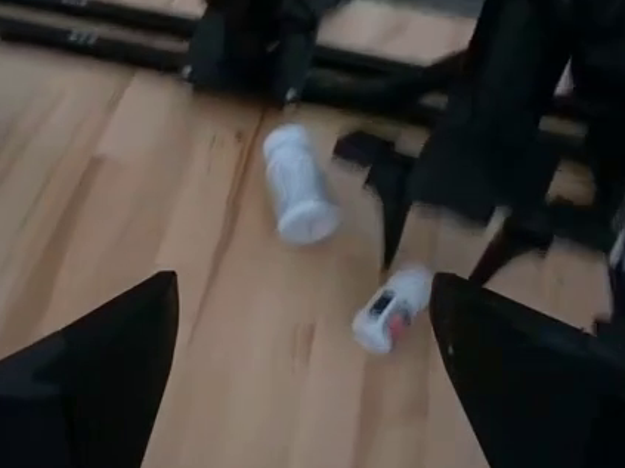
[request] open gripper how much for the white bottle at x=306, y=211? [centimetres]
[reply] around 4.4 cm
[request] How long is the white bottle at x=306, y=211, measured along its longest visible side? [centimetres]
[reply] around 10.9 cm
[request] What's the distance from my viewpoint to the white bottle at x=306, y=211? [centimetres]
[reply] around 37.3 cm
